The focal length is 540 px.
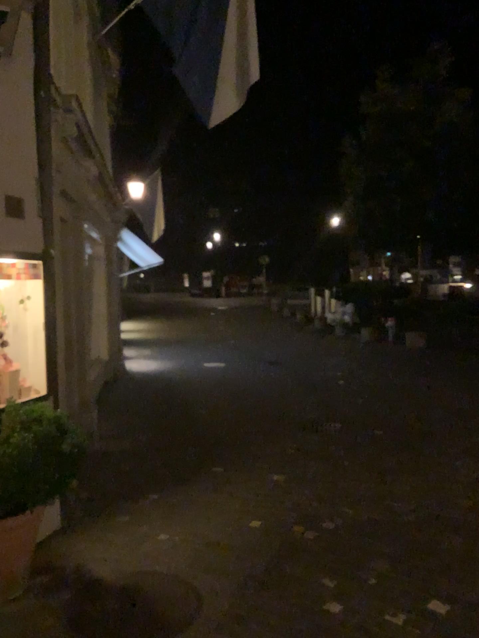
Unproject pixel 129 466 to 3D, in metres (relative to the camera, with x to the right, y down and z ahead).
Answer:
(-1.01, 1.43, 5.00)

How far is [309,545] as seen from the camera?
3412 mm

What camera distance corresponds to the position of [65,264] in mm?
4344

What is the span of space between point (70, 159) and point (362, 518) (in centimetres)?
362

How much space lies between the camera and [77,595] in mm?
2879

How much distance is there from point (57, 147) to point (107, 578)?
9.89 feet

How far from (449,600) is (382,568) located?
42cm

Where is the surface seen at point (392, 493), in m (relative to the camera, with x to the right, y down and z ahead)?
(1.22, 1.45, 4.28)

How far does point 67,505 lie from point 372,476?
2.53 metres

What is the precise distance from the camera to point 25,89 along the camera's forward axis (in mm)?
3416

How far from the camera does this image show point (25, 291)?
3.61m

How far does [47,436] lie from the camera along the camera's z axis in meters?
2.79

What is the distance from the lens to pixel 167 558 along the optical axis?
328 centimetres

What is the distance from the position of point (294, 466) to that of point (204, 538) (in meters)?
1.59

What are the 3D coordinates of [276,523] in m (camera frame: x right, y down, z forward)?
(0.27, 1.48, 3.76)

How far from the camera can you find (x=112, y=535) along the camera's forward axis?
11.8 ft

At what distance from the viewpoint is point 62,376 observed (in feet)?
14.3
